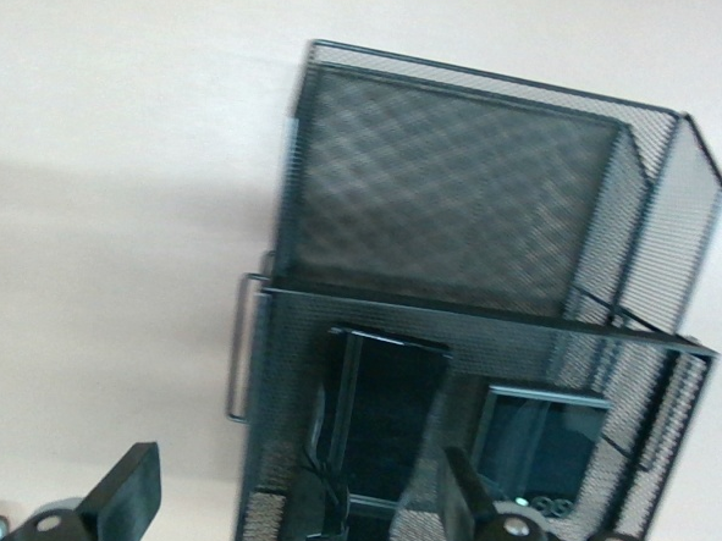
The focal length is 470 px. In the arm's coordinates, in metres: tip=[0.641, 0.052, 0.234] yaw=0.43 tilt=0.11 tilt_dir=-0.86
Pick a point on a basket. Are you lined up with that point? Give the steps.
Basket: pixel (453, 172)
Where the gripper would land: (307, 350)
Offset right in the picture ≈ 0.118 m
Offset up in the picture ≈ 0.096 m
Picture right, in the arm's axes = (cos(yaw), sin(yaw)) = (cos(0.43), sin(0.43)) = (0.909, 0.417)
Picture up, in the arm's axes = (-sin(yaw), cos(yaw)) = (-0.417, 0.909)
Move = offset right × picture right + offset up × picture up = 0.118 × (0.909, 0.417) + 0.096 × (-0.417, 0.909) = (0.067, 0.136) m
Goal = tip + move = (0.641, 0.052) + (0.067, 0.136) = (0.708, 0.188) m
Distance to move = √(0.067² + 0.136²) = 0.152 m
Lined up (within 0.02 m)? 0.152 ≥ 0.02, so no
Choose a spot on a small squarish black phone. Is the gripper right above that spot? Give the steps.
Small squarish black phone: pixel (539, 447)
Where the gripper would land: (307, 350)
Offset right in the picture ≈ 0.136 m
Offset up in the picture ≈ -0.064 m
Picture right, in the arm's axes = (cos(yaw), sin(yaw)) = (cos(0.43), sin(0.43)) = (0.909, 0.417)
Picture up, in the arm's axes = (-sin(yaw), cos(yaw)) = (-0.417, 0.909)
Move = offset right × picture right + offset up × picture up = 0.136 × (0.909, 0.417) + (-0.064) × (-0.417, 0.909) = (0.150, -0.001) m
Goal = tip + move = (0.641, 0.052) + (0.150, -0.001) = (0.791, 0.051) m
Distance to move = √(0.150² + (-0.001)²) = 0.150 m
Lined up (within 0.02 m)? 0.150 ≥ 0.02, so no
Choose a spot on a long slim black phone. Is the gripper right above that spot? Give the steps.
Long slim black phone: pixel (386, 406)
Where the gripper would land: (307, 350)
Offset right in the picture ≈ 0.045 m
Offset up in the picture ≈ -0.035 m
Picture right, in the arm's axes = (cos(yaw), sin(yaw)) = (cos(0.43), sin(0.43)) = (0.909, 0.417)
Picture up, in the arm's axes = (-sin(yaw), cos(yaw)) = (-0.417, 0.909)
Move = offset right × picture right + offset up × picture up = 0.045 × (0.909, 0.417) + (-0.035) × (-0.417, 0.909) = (0.055, -0.013) m
Goal = tip + move = (0.641, 0.052) + (0.055, -0.013) = (0.696, 0.039) m
Distance to move = √(0.055² + (-0.013)²) = 0.057 m
Lined up (within 0.02 m)? 0.057 ≥ 0.02, so no
